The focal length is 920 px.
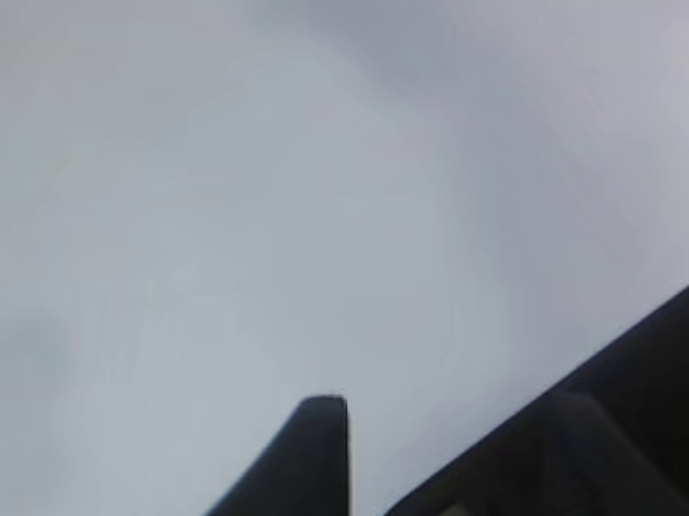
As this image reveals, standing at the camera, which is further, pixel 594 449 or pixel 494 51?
pixel 494 51

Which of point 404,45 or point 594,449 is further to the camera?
point 404,45

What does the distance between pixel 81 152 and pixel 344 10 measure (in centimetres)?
10.0

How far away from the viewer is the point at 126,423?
0.311 metres

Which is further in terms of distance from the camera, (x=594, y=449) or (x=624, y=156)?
(x=624, y=156)

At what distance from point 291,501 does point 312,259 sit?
0.224 metres

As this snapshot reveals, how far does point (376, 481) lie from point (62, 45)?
17.8 centimetres

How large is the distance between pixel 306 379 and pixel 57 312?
0.083 meters

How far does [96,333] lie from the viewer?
31.1 cm

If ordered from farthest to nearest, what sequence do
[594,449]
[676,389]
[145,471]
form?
1. [676,389]
2. [145,471]
3. [594,449]

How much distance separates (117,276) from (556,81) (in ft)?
0.537

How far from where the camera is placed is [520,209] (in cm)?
31.8

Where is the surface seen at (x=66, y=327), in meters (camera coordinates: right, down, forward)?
(-0.089, 0.022, 0.311)

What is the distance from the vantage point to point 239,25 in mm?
316

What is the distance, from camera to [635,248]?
0.319 meters

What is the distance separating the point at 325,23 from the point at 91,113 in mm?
83

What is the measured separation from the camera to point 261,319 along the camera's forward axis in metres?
0.313

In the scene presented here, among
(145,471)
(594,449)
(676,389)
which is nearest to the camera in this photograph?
(594,449)

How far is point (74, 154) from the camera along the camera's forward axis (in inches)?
12.30

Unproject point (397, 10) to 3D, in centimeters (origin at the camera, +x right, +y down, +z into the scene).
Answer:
(1.8, -8.6, 31.8)

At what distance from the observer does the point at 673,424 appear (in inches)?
26.49

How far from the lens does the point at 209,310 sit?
1.026 ft

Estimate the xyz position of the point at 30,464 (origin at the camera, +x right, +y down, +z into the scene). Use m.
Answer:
(-0.098, 0.065, 0.309)
